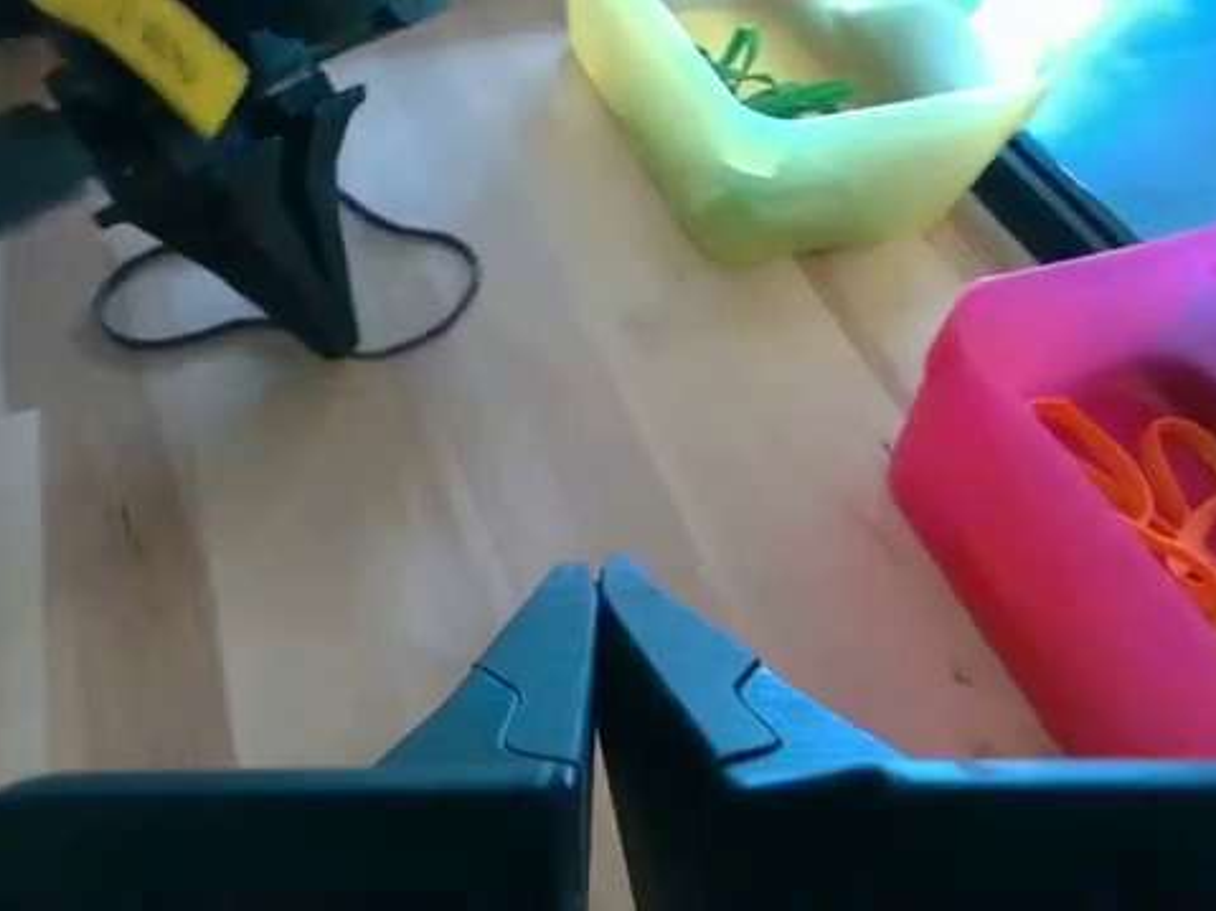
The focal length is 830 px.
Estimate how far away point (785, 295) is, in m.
0.301
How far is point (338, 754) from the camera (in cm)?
20.3
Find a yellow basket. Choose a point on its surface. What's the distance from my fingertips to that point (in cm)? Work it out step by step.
Where the fingertips would meet: pixel (603, 597), depth ≈ 10.9 cm
Yellow basket: pixel (854, 176), depth ≈ 27.9 cm
Ahead = object depth - fingertip depth = 27.9 - 10.9 = 17.0 cm
Right of the fingertips ≈ 10.2 cm
Down from the fingertips ≈ -11.4 cm
Distance = √(ahead² + right² + down²) = √(17.0² + 10.2² + (-11.4)²) = 22.9 cm
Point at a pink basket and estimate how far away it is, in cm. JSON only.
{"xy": [1158, 328], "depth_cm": 25.8}
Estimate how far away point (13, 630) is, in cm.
21.6
